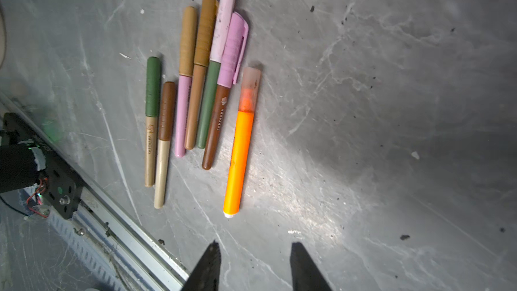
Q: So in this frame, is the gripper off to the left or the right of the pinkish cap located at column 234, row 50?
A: right
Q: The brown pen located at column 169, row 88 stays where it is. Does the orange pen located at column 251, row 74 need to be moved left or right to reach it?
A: left
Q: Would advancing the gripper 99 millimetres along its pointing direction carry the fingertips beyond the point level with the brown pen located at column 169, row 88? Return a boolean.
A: false
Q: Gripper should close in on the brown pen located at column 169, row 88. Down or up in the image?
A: up
